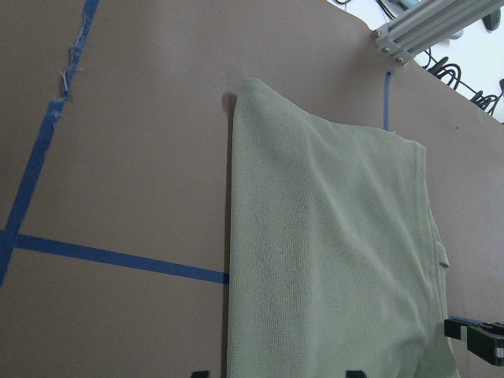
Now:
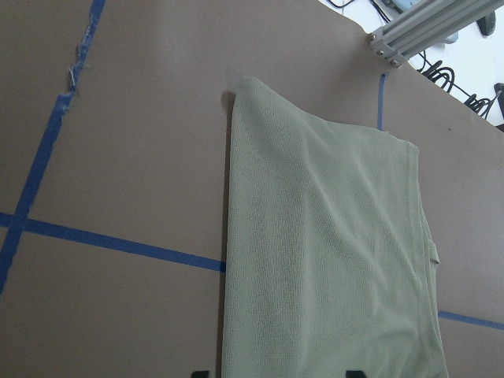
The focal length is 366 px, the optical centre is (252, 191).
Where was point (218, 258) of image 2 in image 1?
[221, 270]
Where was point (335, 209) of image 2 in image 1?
[341, 214]
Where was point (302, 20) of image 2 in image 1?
[305, 17]
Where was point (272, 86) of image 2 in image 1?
[275, 87]
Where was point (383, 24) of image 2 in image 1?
[387, 20]
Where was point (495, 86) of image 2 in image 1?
[501, 82]
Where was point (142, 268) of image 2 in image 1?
[141, 283]
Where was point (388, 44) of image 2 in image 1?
[394, 41]
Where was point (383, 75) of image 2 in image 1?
[388, 73]
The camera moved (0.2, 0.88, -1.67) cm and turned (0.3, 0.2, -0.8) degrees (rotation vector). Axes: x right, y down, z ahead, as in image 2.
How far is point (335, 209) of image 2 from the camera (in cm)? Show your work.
Same point in image 1: (341, 214)
Lens distortion: small
Without the rotation = (341, 214) rotated by (-0.3, -0.2, 0.8) degrees = (339, 217)
Disparity in y = 217 - 209 = 8 px, too small to triangulate
Depth by eye ~ 45.3 cm
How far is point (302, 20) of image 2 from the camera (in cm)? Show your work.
Same point in image 1: (305, 17)
Lens distortion: small
Without the rotation = (305, 17) rotated by (-0.3, -0.2, 0.8) degrees = (306, 20)
Disparity in x = 306 - 302 = 4 px, too small to triangulate
Depth by eye ~ 50.1 cm
